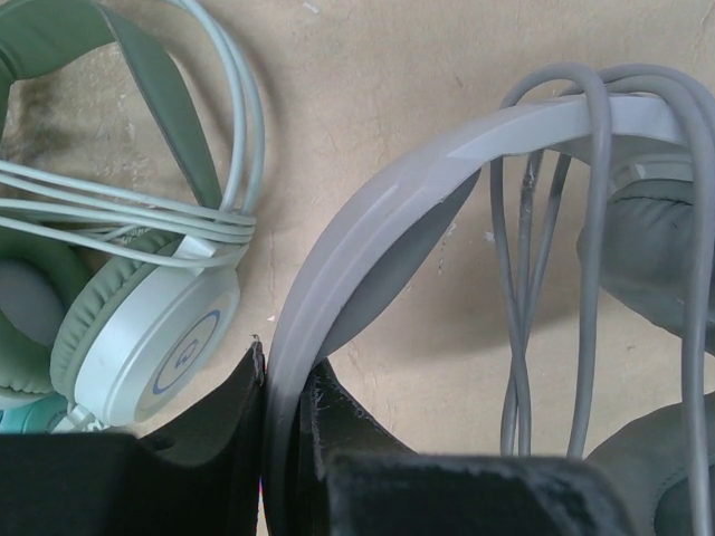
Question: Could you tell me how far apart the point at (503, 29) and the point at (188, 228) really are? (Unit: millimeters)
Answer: 188

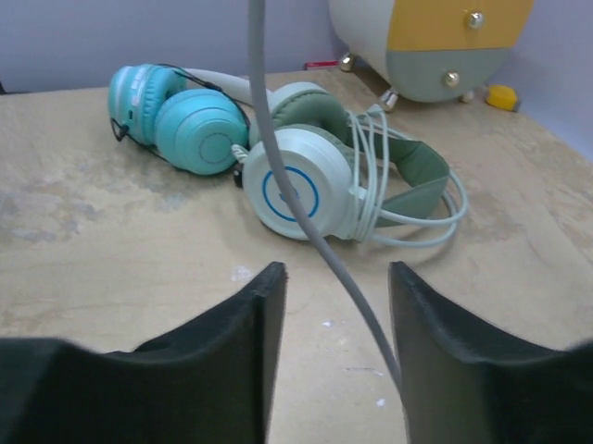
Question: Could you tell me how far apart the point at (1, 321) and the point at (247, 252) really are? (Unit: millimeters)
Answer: 179

